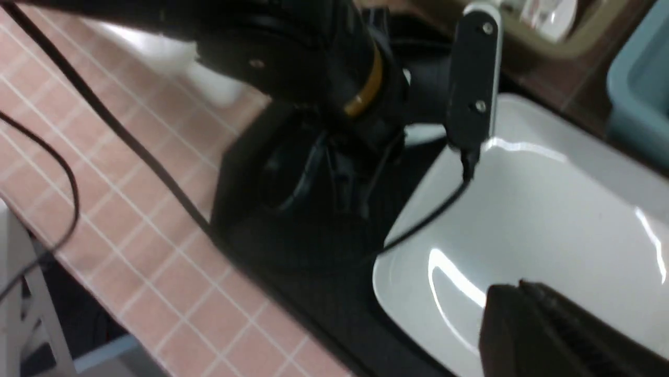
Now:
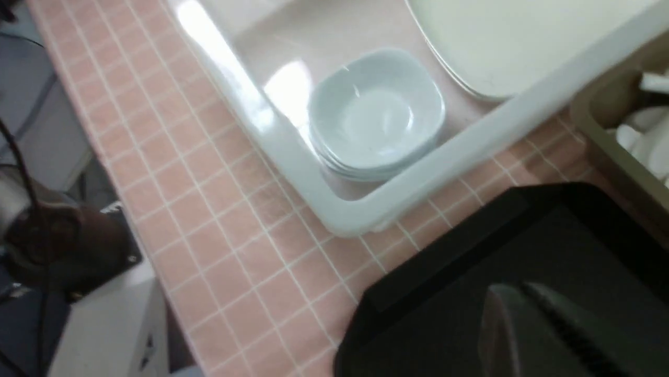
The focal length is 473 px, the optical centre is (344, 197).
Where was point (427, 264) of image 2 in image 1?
[276, 117]
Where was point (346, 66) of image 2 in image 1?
out of view
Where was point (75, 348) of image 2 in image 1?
out of view
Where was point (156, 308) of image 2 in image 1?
[15, 241]
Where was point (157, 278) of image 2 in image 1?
[10, 209]
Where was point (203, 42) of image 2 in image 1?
out of view
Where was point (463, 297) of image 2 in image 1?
[317, 144]
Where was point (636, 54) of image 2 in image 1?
out of view
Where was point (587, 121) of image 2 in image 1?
out of view
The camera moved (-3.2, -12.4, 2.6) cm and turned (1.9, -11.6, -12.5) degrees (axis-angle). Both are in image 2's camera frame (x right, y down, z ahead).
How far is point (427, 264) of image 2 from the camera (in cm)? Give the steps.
Same point in image 1: (276, 117)
Lens distortion: small
Corrected for the turn = (276, 117) rotated by (-1.9, 11.6, 12.5) degrees = (389, 131)
Disparity in y = 131 - 264 = -133 px
Pixels from centre = 131 - 197 = -66 px
Depth = (focal length * move down - pixels from centre * move ahead) / disparity = (473 * (-12.4) - (-66) * 2.6) / (-133) = (-5865.2 - (-171.6)) / (-133) = -5693.6 / (-133) = 42.8 cm
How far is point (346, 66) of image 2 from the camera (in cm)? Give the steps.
Same point in image 1: out of view, so can't triangulate
Estimated depth ≈ 46.9 cm
